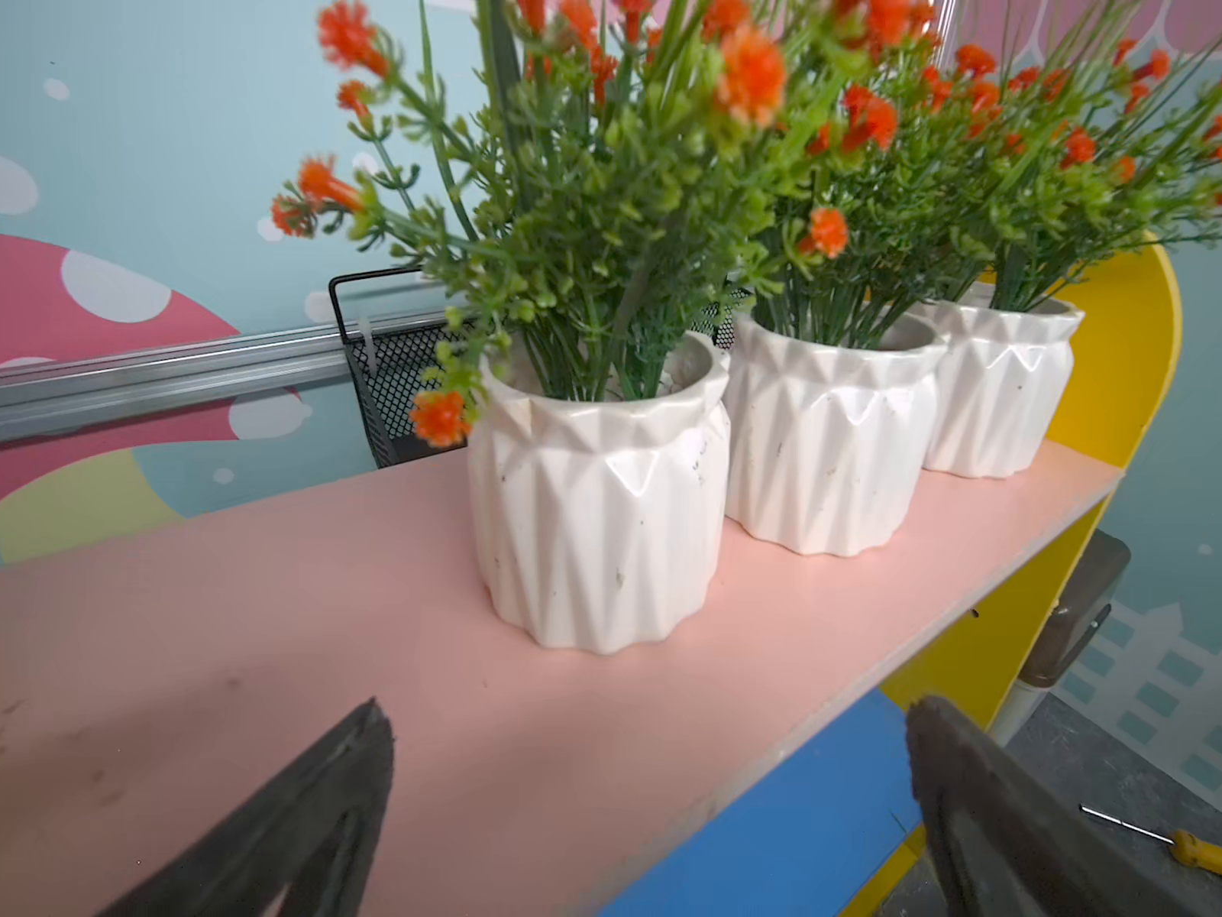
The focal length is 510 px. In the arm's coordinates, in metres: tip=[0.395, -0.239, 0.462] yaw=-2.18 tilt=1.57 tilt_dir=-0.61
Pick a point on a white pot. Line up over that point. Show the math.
White pot: pixel (831, 412)
Spot straight below the gripper: (643, 876)
Offset right in the image ≈ 0.067 m
Offset up in the image ≈ 0.109 m
Image right, in the arm's axes = (cos(yaw), sin(yaw)) = (cos(-2.18), sin(-2.18)) = (-0.572, -0.820)
Image up, in the arm's axes = (-sin(yaw), cos(yaw)) = (0.820, -0.572)
Move = offset right × image right + offset up × image up = 0.067 × (-0.572, -0.820) + 0.109 × (0.820, -0.572) = (0.051, -0.117) m
Goal = tip + move = (0.395, -0.239) + (0.051, -0.117) = (0.446, -0.356) m
Distance to move = √(0.051² + (-0.117)²) = 0.128 m
Lined up before the move (within 0.02 m)? 0.128 ≥ 0.02, so no
